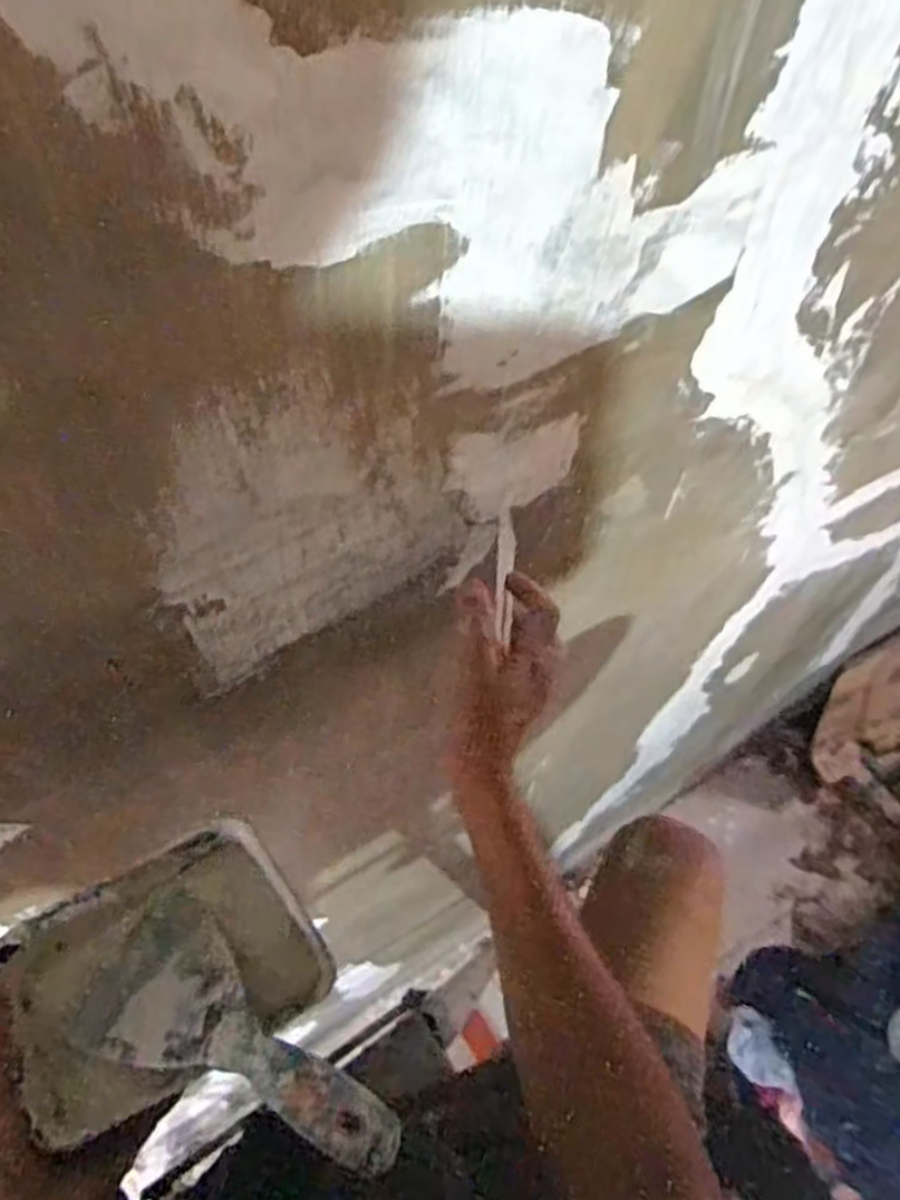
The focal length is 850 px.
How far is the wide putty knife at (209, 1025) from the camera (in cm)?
43.8
